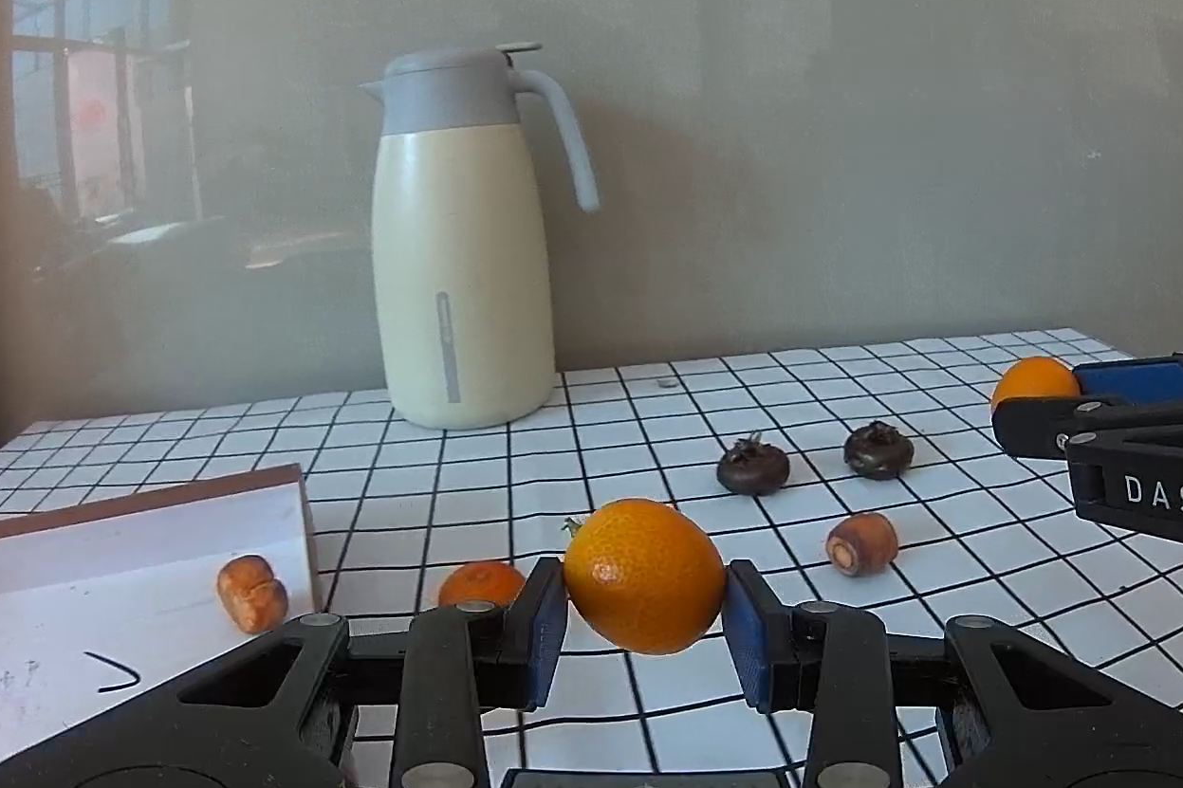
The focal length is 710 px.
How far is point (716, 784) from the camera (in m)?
0.061
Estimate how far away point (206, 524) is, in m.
0.340
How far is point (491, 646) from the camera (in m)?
0.101
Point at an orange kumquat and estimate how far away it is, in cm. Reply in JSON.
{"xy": [645, 577], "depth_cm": 13.5}
